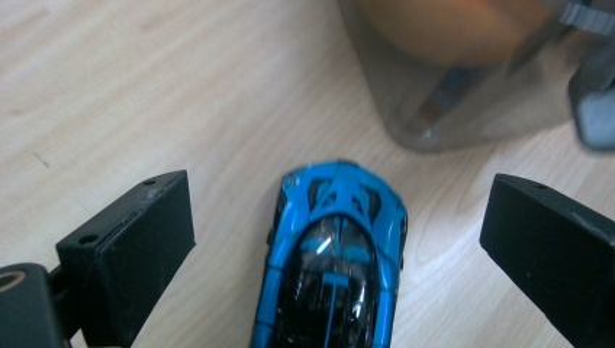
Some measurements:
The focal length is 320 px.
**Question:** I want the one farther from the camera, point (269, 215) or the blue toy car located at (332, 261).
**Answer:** Point (269, 215).

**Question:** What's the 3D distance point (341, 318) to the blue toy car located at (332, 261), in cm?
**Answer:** Approx. 2.4 cm.

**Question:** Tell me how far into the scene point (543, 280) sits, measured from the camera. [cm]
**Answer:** Approx. 7.6 cm.

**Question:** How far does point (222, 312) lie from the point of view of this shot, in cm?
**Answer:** Approx. 16.2 cm.

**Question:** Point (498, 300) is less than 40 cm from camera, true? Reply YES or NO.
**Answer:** YES.

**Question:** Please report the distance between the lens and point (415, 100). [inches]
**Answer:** Approx. 8.0 in.

